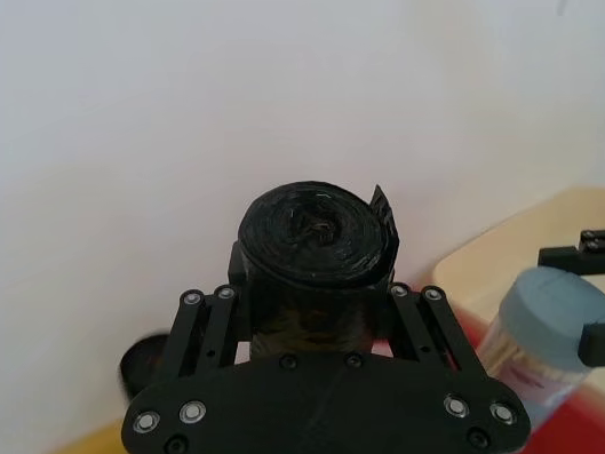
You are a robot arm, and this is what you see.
Does the surface at (40, 89) or the surface at (468, 189) sit farther from the camera?
the surface at (468, 189)
What's farther from the viewpoint: the surface at (560, 117) or the surface at (305, 260)?
the surface at (560, 117)
Not the pixel distance, the real one: how far is the surface at (40, 89) from the surface at (468, 189) in millimetres?
roughly 428 mm
Check whether the distance from the camera to the surface at (336, 160) exceeds 170 mm. Reply YES or NO.
YES
For this image, determine the depth of the surface at (178, 453). In millimetres, please.
roughly 97 mm
Please tell me the depth of the surface at (236, 310) as seen from the camera. In millimetres, please.
roughly 153 mm
